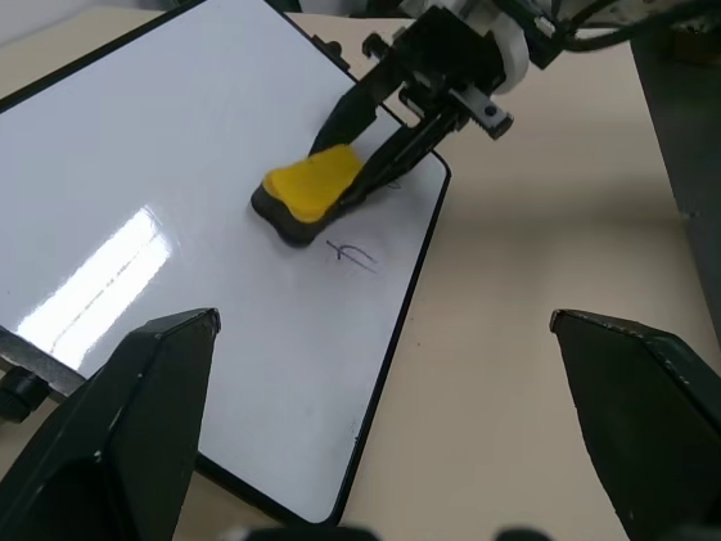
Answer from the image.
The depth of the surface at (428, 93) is 10.9 inches.
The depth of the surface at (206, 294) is 8.7 inches.
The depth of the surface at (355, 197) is 11.1 inches.
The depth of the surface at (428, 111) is 11.1 inches.
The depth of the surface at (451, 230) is 14.0 inches.
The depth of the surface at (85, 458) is 2.2 inches.
